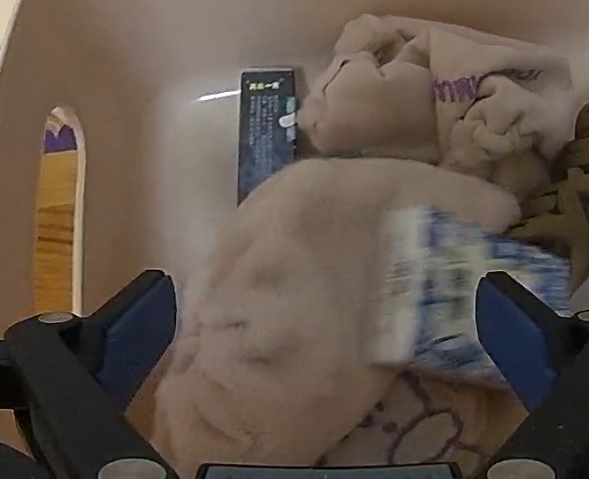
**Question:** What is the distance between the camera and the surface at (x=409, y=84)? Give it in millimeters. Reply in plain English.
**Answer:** The surface at (x=409, y=84) is at a depth of 239 mm.

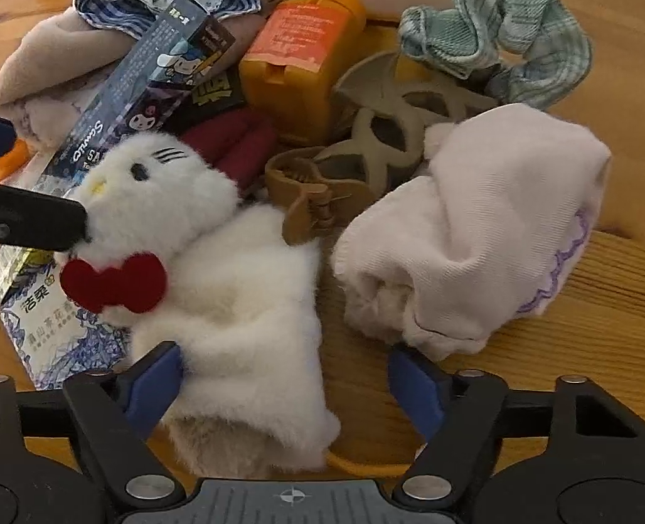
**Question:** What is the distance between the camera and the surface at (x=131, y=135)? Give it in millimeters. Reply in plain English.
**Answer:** The surface at (x=131, y=135) is at a depth of 170 mm.

